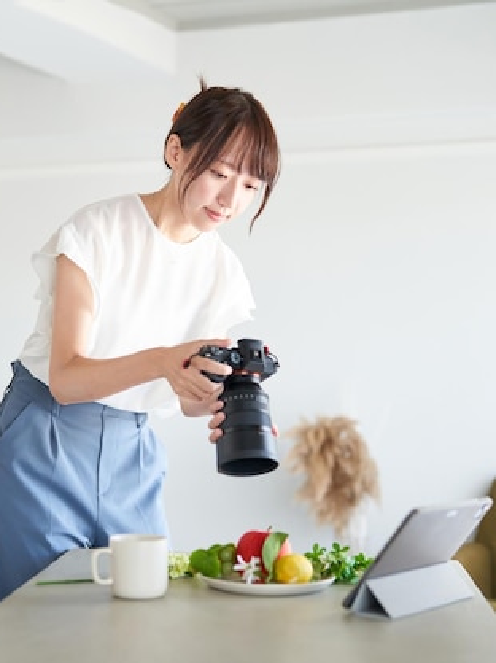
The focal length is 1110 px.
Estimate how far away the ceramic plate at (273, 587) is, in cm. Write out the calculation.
Endpoints: (200, 582), (331, 585)
Actual size: about 17.2 cm
Apparent size = sqrt((331 - 200)^2 + (585 - 582)^2) = 131 px
Distance from the camera = focal length * actual size / apparent size = 1110 * 17.2 / 131 = 145.7 cm
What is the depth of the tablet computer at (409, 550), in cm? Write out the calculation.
Endpoints: (343, 607), (492, 500)
Actual size: about 22.7 cm
Apparent size = sqrt((492 - 343)^2 + (607 - 500)^2) = 183 px
Distance from the camera = focal length * actual size / apparent size = 1110 * 22.7 / 183 = 137.7 cm
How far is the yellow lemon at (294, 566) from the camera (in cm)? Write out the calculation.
Endpoints: (274, 568), (313, 568)
Actual size: about 5.3 cm
Apparent size = 313 - 274 = 39 px
Distance from the camera = focal length * actual size / apparent size = 1110 * 5.3 / 39 = 150.8 cm
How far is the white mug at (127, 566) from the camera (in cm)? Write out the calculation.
Endpoints: (90, 566), (168, 566)
Actual size: about 10.0 cm
Apparent size = 168 - 90 = 78 px
Distance from the camera = focal length * actual size / apparent size = 1110 * 10.0 / 78 = 142.3 cm
